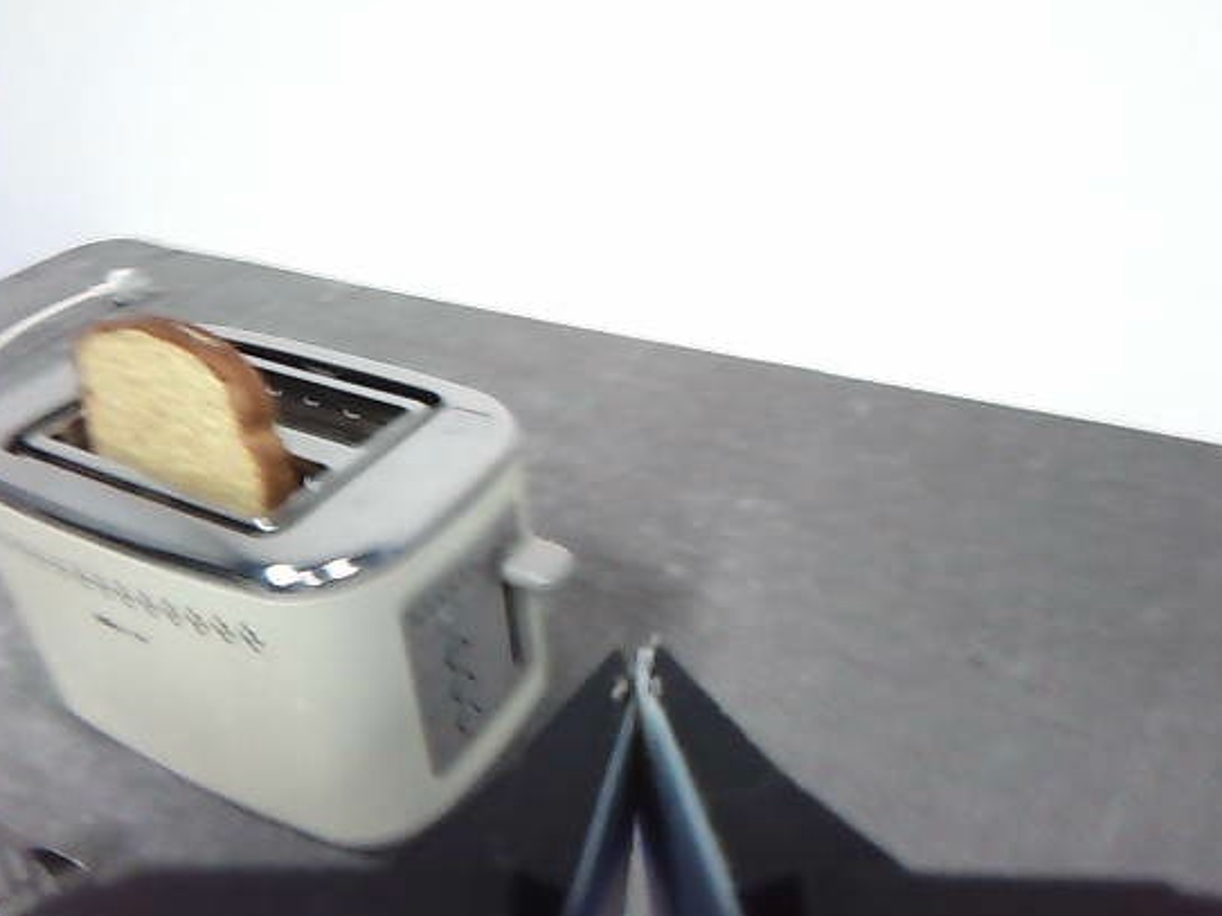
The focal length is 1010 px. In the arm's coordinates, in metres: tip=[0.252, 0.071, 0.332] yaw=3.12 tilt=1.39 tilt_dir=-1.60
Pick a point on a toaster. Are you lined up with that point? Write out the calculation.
Toaster: at (329, 660)
Spot straight below the gripper: below the picture
Gap right in the picture ≈ -0.112 m
Gap up in the picture ≈ 0.207 m
Picture right, in the arm's axes = (cos(yaw), sin(yaw)) = (cos(3.12), sin(3.12)) = (-1.000, 0.022)
Picture up, in the arm's axes = (-sin(yaw), cos(yaw)) = (-0.022, -1.000)
Move = gap right × picture right + gap up × picture up = -0.112 × (-1.000, 0.022) + 0.207 × (-0.022, -1.000) = (0.107, -0.209) m
Target = tip + move = (0.252, 0.071) + (0.107, -0.209) = (0.359, -0.138) m
Distance to move = √(0.107² + (-0.209)²) = 0.235 m
Lined up (within 0.02 m)? 0.235 ≥ 0.02, so no
